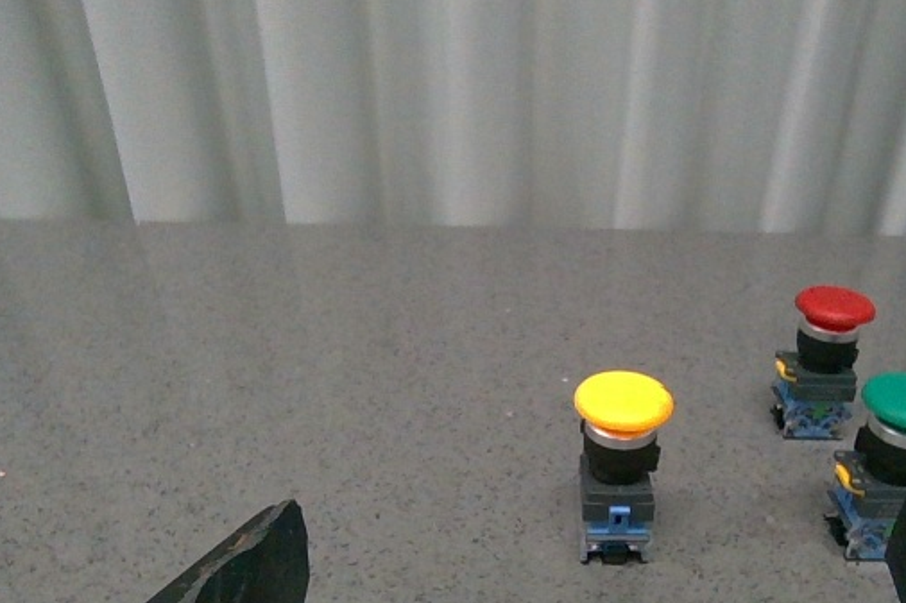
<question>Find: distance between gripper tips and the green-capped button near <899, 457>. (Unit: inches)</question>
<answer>approx. 8.8 inches</answer>
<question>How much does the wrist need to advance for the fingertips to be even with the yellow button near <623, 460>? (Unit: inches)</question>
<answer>approx. 5.6 inches</answer>
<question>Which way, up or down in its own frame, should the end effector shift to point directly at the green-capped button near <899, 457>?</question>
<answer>down</answer>
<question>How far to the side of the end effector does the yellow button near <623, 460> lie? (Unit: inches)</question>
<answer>right by 1.1 inches</answer>
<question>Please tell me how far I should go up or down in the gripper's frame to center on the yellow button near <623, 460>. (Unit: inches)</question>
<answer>down by 4.0 inches</answer>
